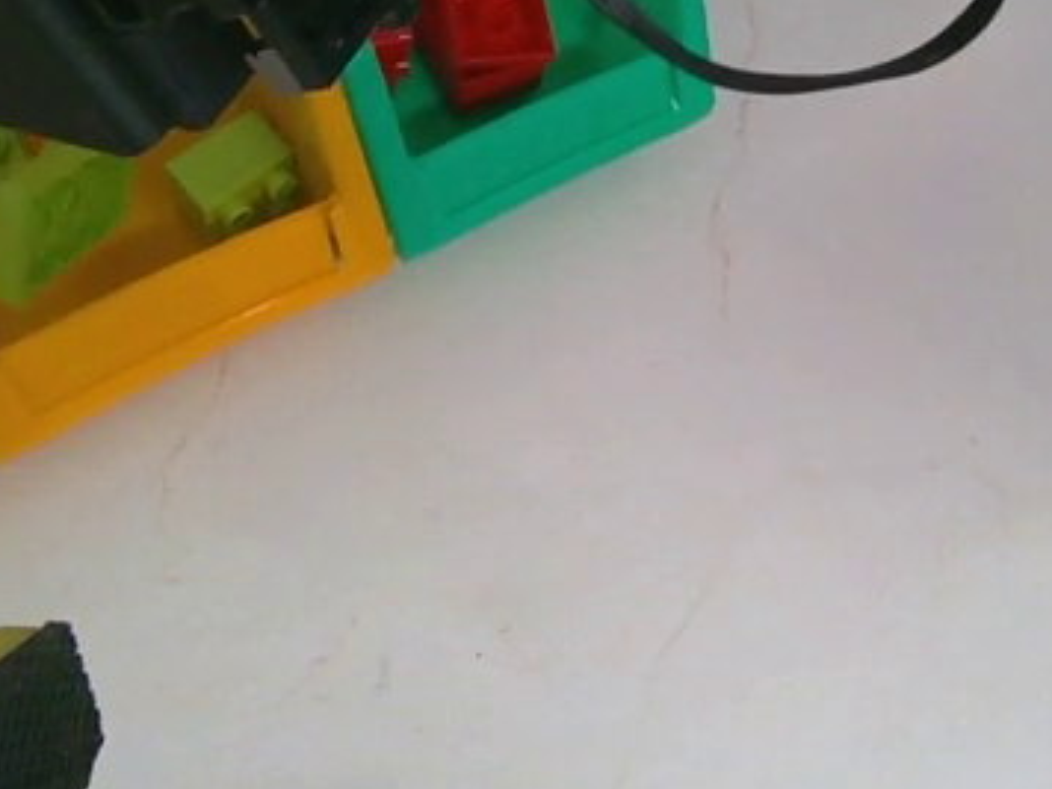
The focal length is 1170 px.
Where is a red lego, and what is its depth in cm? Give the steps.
Pixel: (483, 22)
Endpoints: (418, 40), (549, 12)
Size in the image = √((549 - 418)² + (40 - 12)²) = 134 px
Actual size ≈ 4.6 cm
Depth = focal length × actual size / size in the image = 1170 × 4.6 / 134 = 40.2 cm
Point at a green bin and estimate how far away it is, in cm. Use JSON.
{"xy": [548, 134], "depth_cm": 36.0}
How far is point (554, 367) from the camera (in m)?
0.371
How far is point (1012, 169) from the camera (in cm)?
44.7
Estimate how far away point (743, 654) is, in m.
0.346
